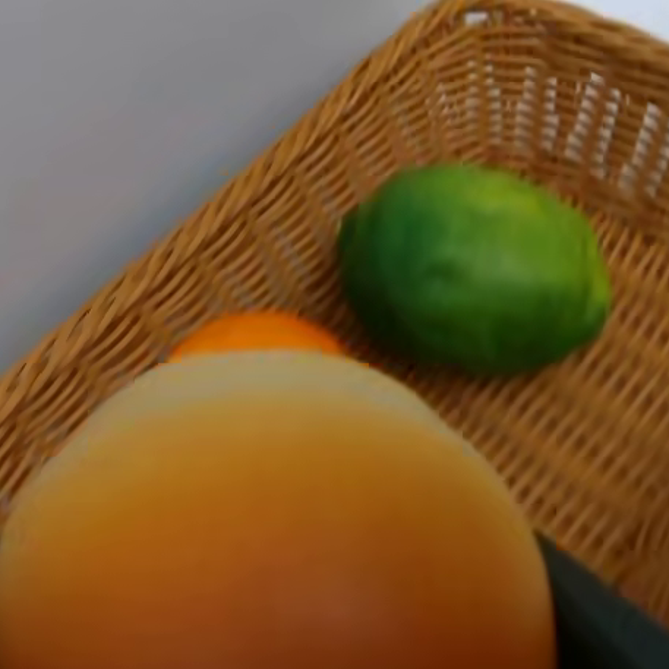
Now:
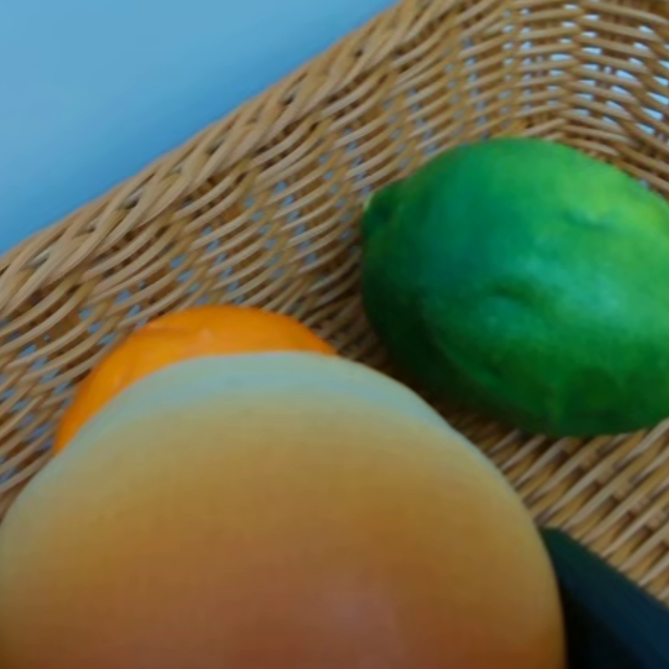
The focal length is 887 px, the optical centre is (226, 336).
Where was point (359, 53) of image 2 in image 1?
[315, 124]
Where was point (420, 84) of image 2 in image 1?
[366, 137]
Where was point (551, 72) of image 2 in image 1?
[466, 113]
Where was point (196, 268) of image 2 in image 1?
[221, 293]
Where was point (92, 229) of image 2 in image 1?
[143, 275]
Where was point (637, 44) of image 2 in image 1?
[526, 82]
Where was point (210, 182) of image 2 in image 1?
[221, 230]
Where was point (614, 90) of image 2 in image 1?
[517, 119]
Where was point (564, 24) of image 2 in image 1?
[468, 76]
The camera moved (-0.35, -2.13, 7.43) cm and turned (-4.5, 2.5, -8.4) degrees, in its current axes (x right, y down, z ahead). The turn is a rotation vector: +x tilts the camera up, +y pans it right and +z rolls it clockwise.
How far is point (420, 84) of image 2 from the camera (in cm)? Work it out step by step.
In image 1: (366, 137)
Lens distortion: small
Without the rotation = (366, 137) rotated by (4.5, -2.5, 8.4) degrees = (362, 84)
Disparity in x = 362 - 420 = -58 px
Pixels from centre = 362 - 226 = 136 px
Depth = (focal length · move right - pixels from centre · move ahead) / disparity = (887 · (-0.35) - 136 · 7.43) / (-58) = (-310.45 - 1010.48) / (-58) = -1320.93 / (-58) = 22.8 cm
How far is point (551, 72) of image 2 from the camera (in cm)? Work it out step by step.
In image 1: (466, 113)
Lens distortion: small
Without the rotation = (466, 113) rotated by (4.5, -2.5, 8.4) degrees = (465, 76)
Disparity in x = 465 - 551 = -86 px
Pixels from centre = 465 - 226 = 239 px
Depth = (focal length · move right - pixels from centre · move ahead) / disparity = (887 · (-0.35) - 239 · 7.43) / (-86) = (-310.45 - 1775.77) / (-86) = -2086.22 / (-86) = 24.3 cm
